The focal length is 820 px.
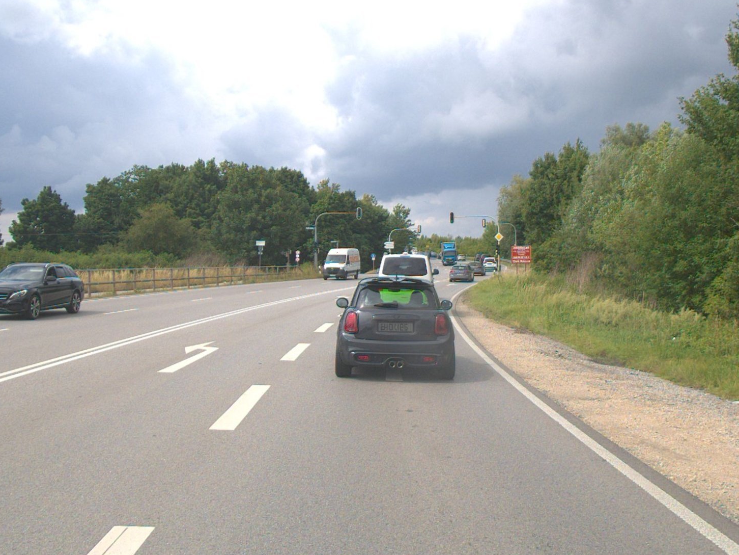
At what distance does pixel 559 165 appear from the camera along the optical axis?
225 feet

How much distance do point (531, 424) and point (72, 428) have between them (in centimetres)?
453

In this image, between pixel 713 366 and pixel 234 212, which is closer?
pixel 713 366

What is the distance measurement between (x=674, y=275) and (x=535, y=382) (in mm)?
16546

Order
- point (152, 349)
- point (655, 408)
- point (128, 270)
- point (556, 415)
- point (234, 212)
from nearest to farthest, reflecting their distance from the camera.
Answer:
1. point (556, 415)
2. point (655, 408)
3. point (152, 349)
4. point (128, 270)
5. point (234, 212)

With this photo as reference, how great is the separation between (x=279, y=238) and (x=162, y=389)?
69494 mm

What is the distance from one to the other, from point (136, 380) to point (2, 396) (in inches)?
71.1

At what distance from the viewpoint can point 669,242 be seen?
26801 mm

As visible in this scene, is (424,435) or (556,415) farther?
(556,415)

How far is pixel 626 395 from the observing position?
37.1 ft

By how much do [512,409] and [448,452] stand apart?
235cm

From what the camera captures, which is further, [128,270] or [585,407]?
[128,270]

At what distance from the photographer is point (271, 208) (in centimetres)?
7778

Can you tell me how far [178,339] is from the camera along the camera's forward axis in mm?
17359

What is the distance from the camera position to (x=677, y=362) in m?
14.9

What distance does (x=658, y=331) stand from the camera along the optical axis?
18.8 m

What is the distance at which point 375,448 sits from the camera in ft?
23.7

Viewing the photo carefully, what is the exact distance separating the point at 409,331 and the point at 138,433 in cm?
456

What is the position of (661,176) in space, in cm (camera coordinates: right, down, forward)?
(979, -323, 2773)

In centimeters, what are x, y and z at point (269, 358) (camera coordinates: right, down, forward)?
(-172, 132, 1414)

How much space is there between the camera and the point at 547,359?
15.1m

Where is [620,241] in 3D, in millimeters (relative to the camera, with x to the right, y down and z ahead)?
(8961, -1237, 29542)

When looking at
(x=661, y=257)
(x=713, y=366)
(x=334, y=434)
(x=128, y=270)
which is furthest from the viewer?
(x=128, y=270)
